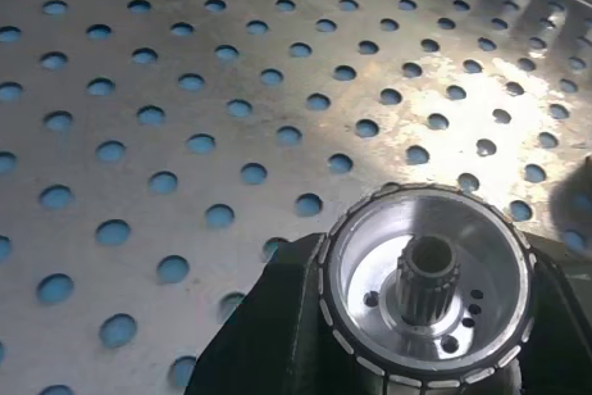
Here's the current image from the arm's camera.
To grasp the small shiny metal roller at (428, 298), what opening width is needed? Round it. 0.04 metres
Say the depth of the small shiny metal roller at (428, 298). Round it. 0.09 metres
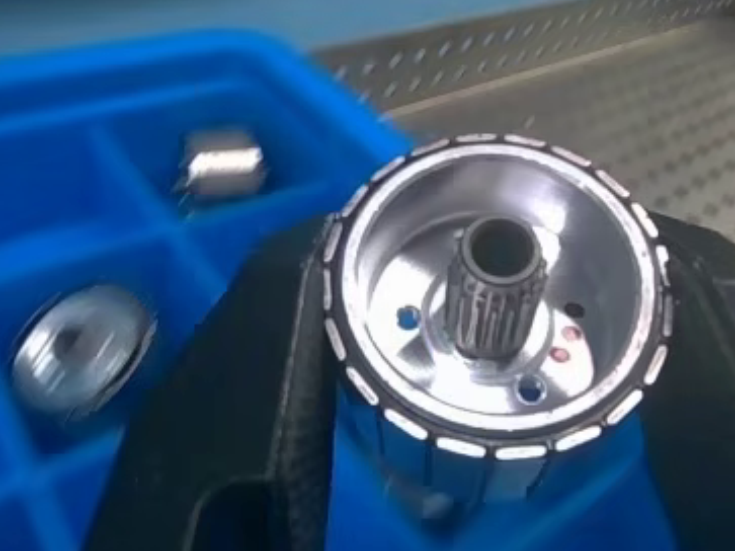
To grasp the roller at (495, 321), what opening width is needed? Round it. 0.03 metres
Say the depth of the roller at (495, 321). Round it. 0.08 metres
